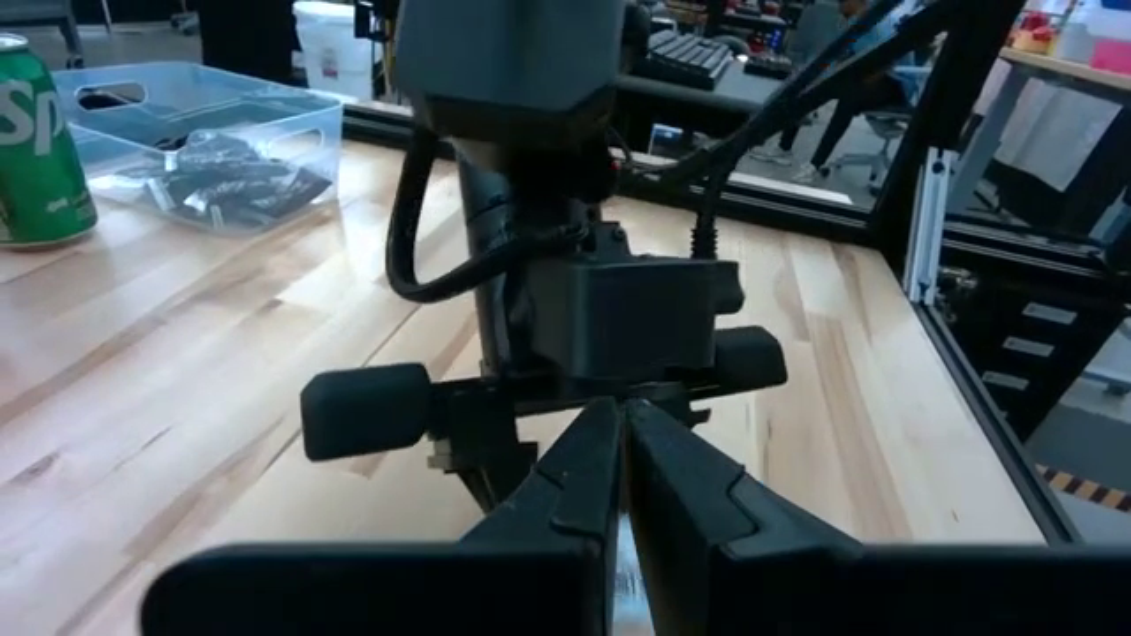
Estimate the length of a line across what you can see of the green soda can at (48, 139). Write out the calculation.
Real size ≈ 10.7 cm
Endpoints: (48, 71), (48, 244)
Size in pixels = 244 − 71 = 173 px
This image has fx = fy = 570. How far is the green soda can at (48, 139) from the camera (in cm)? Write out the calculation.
Distance = focal length × real size / size in pixels = 570 × 10.7 / 173 = 35.3 cm
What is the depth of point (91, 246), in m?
0.385
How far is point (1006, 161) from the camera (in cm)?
322.6
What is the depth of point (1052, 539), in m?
0.276
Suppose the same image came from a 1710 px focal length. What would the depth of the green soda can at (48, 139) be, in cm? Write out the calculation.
Distance = focal length × real size / size in pixels = 1710 × 10.7 / 173 = 105.8 cm
